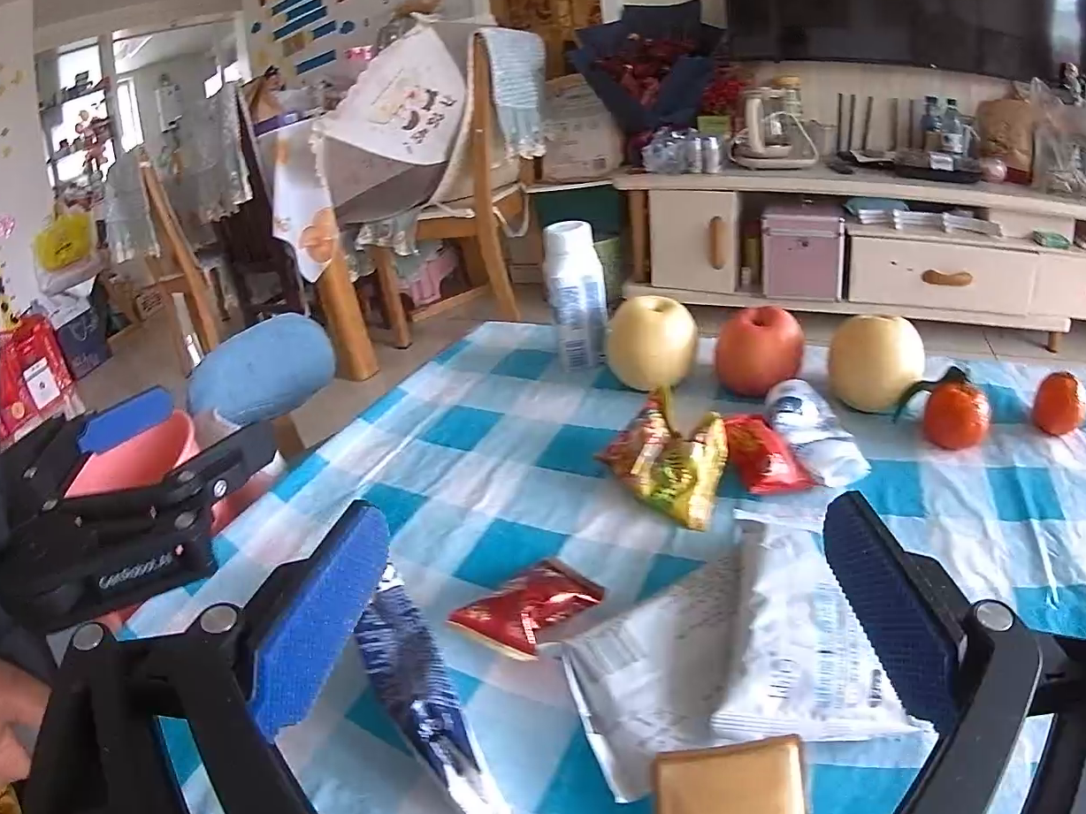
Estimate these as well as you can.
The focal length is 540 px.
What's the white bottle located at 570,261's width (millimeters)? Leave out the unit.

50

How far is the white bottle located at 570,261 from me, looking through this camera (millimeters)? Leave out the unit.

466

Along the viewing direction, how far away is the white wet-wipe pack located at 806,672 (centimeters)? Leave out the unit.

19.3

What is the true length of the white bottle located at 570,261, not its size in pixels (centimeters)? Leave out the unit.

13.6

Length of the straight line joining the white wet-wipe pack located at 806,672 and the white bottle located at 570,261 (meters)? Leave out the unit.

0.368

